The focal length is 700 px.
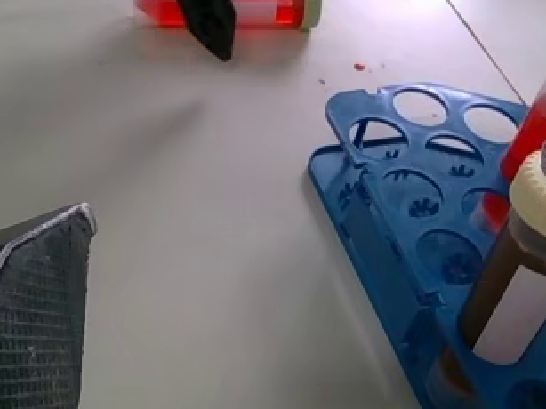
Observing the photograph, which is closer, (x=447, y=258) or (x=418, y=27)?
(x=447, y=258)

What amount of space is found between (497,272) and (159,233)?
15.1cm

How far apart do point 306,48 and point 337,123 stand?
0.130m

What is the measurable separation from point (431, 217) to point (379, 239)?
25 millimetres

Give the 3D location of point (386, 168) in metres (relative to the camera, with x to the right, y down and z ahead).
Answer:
(0.049, -0.016, 0.304)

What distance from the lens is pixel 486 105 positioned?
345 mm

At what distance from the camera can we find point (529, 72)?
0.449 meters

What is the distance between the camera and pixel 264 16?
1.353 feet

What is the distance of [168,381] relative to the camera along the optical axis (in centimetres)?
26.8

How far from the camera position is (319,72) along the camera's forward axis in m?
0.418

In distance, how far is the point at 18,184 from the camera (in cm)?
31.8

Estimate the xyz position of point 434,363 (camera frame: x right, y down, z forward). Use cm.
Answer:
(6.2, 6.0, 27.1)

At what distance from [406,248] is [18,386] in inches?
8.59

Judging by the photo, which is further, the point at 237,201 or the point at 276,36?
the point at 276,36

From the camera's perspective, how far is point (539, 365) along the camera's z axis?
0.254 m

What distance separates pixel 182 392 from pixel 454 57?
28.7 centimetres

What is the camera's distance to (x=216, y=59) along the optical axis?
0.410 meters

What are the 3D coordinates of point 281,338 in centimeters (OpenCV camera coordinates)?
(0.4, 5.5, 29.2)

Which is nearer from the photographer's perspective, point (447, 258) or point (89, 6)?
point (447, 258)

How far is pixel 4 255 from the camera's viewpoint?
0.252 feet

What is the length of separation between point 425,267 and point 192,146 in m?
0.140
